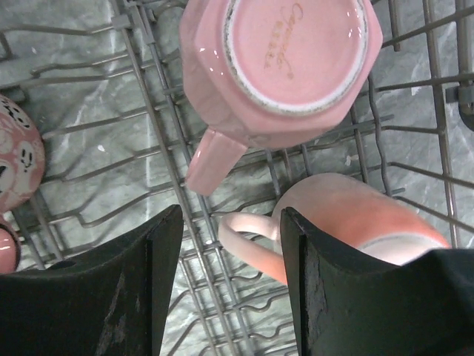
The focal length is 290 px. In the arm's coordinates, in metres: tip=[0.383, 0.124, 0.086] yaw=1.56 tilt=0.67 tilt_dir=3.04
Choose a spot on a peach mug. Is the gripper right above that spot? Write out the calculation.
Peach mug: at (348, 209)
Going straight down, the gripper lands at: (231, 176)
Error right in the picture ≈ 0.058 m
Error up in the picture ≈ 0.000 m
Picture right, in the arm's axes = (cos(yaw), sin(yaw)) = (cos(1.56), sin(1.56)) = (0.011, 1.000)
Picture up, in the arm's axes = (-sin(yaw), cos(yaw)) = (-1.000, 0.011)
Move = error right × picture right + error up × picture up = 0.058 × (0.011, 1.000) + 0.000 × (-1.000, 0.011) = (0.001, 0.058) m
Target = tip + move = (0.383, 0.124) + (0.001, 0.058) = (0.384, 0.182) m
Distance to move = √(0.001² + 0.058²) = 0.058 m
Lined up (within 0.02 m)? 0.058 ≥ 0.02, so no
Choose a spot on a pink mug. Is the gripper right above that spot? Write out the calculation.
Pink mug: at (275, 70)
Going straight down, the gripper lands at: (231, 176)
Error right in the picture ≈ 0.010 m
Error up in the picture ≈ 0.062 m
Picture right, in the arm's axes = (cos(yaw), sin(yaw)) = (cos(1.56), sin(1.56)) = (0.011, 1.000)
Picture up, in the arm's axes = (-sin(yaw), cos(yaw)) = (-1.000, 0.011)
Move = error right × picture right + error up × picture up = 0.010 × (0.011, 1.000) + 0.062 × (-1.000, 0.011) = (-0.062, 0.011) m
Target = tip + move = (0.383, 0.124) + (-0.062, 0.011) = (0.321, 0.135) m
Distance to move = √((-0.062)² + 0.011²) = 0.063 m
Lined up (within 0.02 m)? 0.063 ≥ 0.02, so no
